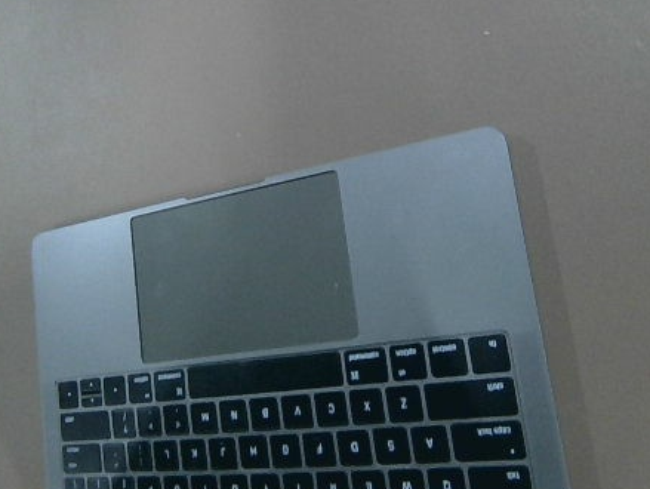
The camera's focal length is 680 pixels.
The distance between the camera and the point at (366, 160) comes out to 13.4 inches.
From where the picture was taken, the point at (157, 314) is about 15.4 inches away.
The point at (561, 439) appears at a camera distance of 11.9 inches.
In this image, the depth of the point at (609, 243) is roughly 11.7 inches.
